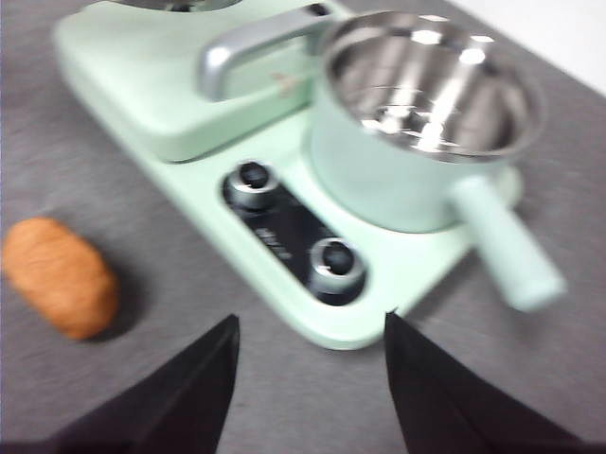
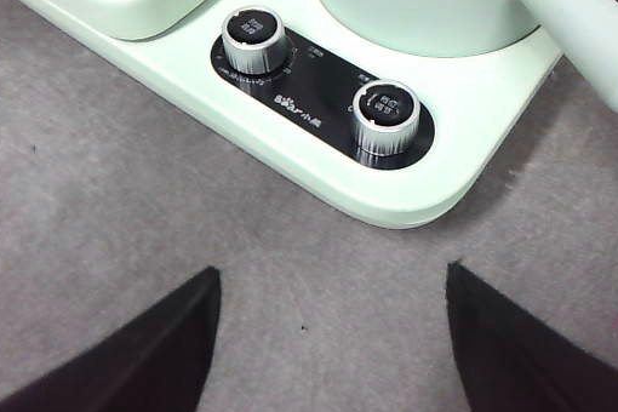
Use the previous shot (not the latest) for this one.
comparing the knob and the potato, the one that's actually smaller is the knob.
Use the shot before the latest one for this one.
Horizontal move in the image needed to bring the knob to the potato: left.
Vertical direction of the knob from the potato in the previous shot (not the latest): up
